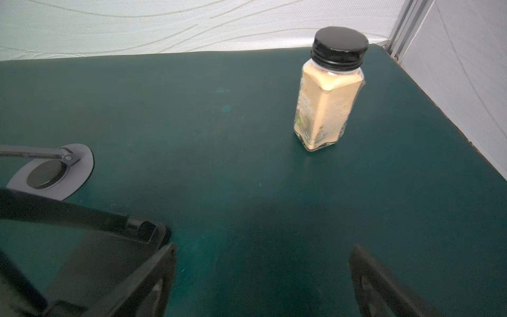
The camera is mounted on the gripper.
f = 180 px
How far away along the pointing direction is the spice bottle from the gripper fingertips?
~8.9 centimeters.
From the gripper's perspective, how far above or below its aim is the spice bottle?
7.4 centimeters up.
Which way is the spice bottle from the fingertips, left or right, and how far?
5.7 centimeters to the right.
